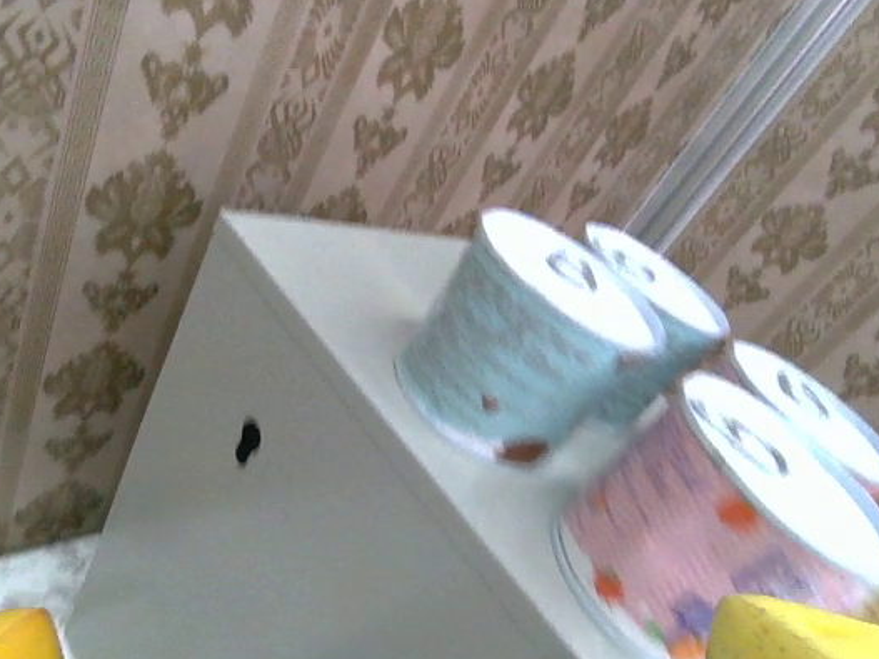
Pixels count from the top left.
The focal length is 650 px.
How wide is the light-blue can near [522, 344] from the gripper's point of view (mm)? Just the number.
62
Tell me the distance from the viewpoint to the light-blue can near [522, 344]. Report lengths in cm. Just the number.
20.1
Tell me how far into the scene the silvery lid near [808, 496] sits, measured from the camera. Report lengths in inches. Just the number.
7.1
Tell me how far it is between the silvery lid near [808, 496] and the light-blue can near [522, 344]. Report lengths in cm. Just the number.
9.0
